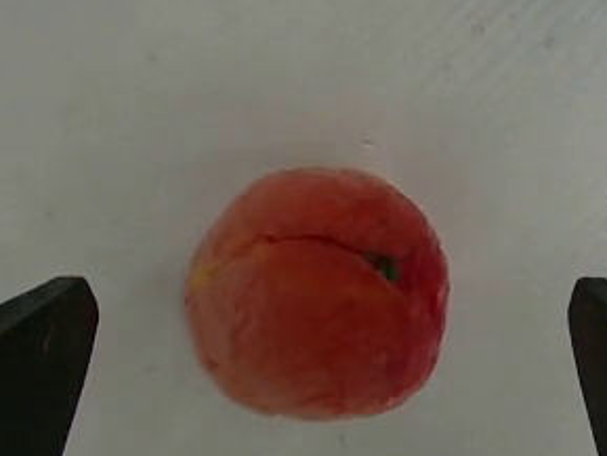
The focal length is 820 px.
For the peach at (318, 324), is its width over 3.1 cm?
Yes.
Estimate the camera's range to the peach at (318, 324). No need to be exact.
I'd say 19 cm.
